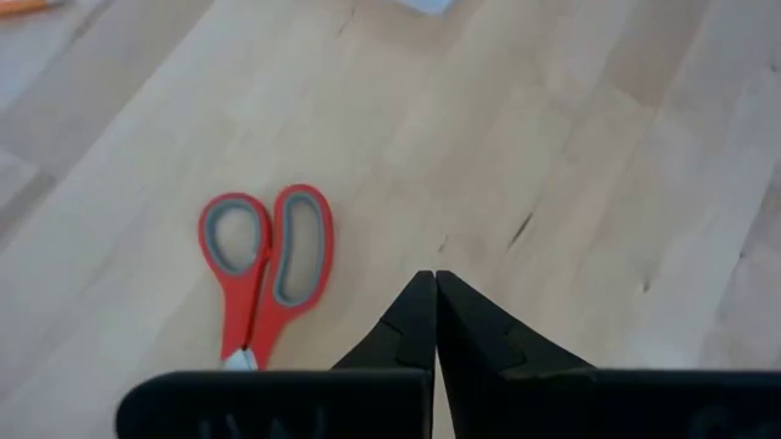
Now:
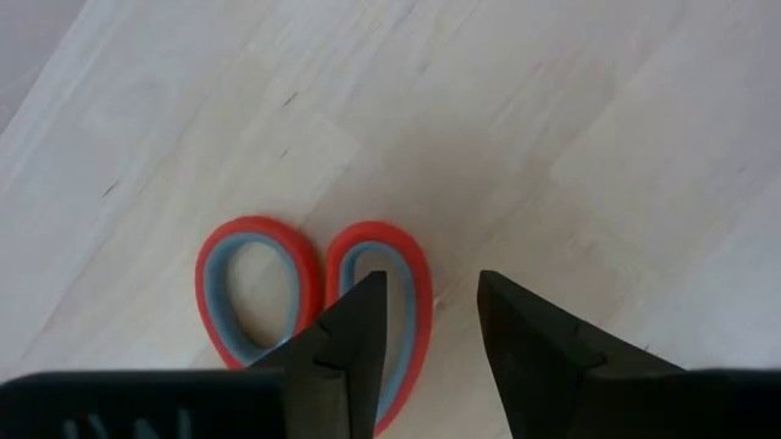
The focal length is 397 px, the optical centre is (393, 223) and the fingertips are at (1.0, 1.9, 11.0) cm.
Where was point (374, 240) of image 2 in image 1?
[298, 194]
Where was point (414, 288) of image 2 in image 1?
[323, 221]
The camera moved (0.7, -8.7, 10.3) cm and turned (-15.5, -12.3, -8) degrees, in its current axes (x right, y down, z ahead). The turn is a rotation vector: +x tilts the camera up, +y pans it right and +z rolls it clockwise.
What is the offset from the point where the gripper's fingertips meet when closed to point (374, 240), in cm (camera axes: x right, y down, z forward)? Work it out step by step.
Same point in image 1: (298, 194)
Lens distortion: small
With the camera's turn undone = (298, 194) rotated by (15.5, 12.3, 8) degrees = (395, 76)
Disparity in y = 76 - 240 = -164 px
Pixels from centre = 76 - 223 = -147 px
Depth = (focal length * move down - pixels from centre * move ahead) / disparity = (397 * (-8.7) - (-147) * 10.3) / (-164) = (-3453.9 - (-1514.1)) / (-164) = -1939.8 / (-164) = 11.8 cm
Right of the camera = (x - centre x) * depth / focal length = (374 - 393) * 11.8 / 397 = -0.6 cm
Down from the camera = (y - centre y) * depth / focal length = (240 - 223) * 11.8 / 397 = 0.5 cm
Offset = (right, down, depth) - fingertips = (-0.6, 0.5, 11.8) - (1.0, 1.9, 11.0) = (-1.6, -1.4, 0.8) cm
Would closing now pinch that exact spot? maybe
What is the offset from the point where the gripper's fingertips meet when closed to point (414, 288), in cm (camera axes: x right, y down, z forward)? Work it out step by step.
Same point in image 1: (323, 221)
Lens distortion: small
With the camera's turn undone = (323, 221) rotated by (15.5, 12.3, 8) degrees = (417, 107)
Disparity in y = 107 - 288 = -181 px
Pixels from centre = 107 - 223 = -116 px
Depth = (focal length * move down - pixels from centre * move ahead) / disparity = (397 * (-8.7) - (-116) * 10.3) / (-181) = (-3453.9 - (-1194.8)) / (-181) = -2259.1 / (-181) = 12.5 cm
Right of the camera = (x - centre x) * depth / focal length = (414 - 393) * 12.5 / 397 = 0.7 cm
Down from the camera = (y - centre y) * depth / focal length = (288 - 223) * 12.5 / 397 = 2.0 cm
Offset = (right, down, depth) - fingertips = (0.7, 2.0, 12.5) - (1.0, 1.9, 11.0) = (-0.3, 0.1, 1.5) cm
Would closing now pinch that exact spot? maybe
